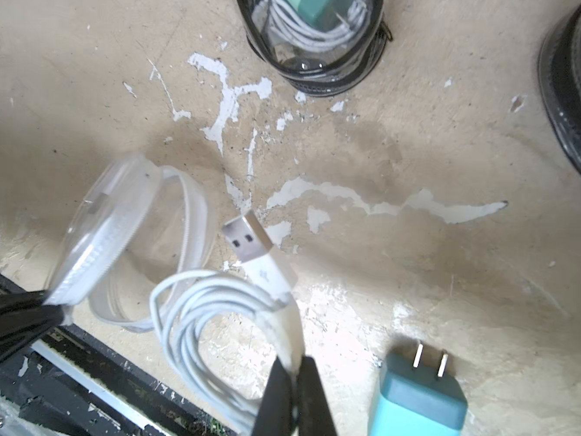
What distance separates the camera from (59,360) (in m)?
0.25

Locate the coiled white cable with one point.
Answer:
[190, 312]

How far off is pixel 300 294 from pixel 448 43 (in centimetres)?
17.1

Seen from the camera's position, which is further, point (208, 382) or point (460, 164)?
point (460, 164)

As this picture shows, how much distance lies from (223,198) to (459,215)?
0.503 ft

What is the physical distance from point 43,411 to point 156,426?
0.11m

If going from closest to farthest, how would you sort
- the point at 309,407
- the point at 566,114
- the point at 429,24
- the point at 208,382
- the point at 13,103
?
the point at 309,407
the point at 208,382
the point at 566,114
the point at 429,24
the point at 13,103

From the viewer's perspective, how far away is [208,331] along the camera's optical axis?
21.6cm

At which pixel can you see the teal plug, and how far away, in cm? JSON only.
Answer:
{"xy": [416, 405], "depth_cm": 15.4}

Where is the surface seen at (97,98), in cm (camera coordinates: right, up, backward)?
(-16.2, 9.3, -24.2)

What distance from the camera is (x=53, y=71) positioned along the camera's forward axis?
0.834 ft

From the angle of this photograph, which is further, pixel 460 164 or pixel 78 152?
pixel 78 152

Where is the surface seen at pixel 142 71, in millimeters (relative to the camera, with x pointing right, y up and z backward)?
(-118, 109, -229)

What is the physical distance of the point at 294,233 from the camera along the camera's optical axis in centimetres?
19.8

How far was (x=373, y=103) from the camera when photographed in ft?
0.60

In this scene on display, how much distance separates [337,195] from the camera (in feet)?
0.62

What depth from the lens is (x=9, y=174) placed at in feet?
0.88

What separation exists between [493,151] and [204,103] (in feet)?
0.63

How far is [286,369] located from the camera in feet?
0.29
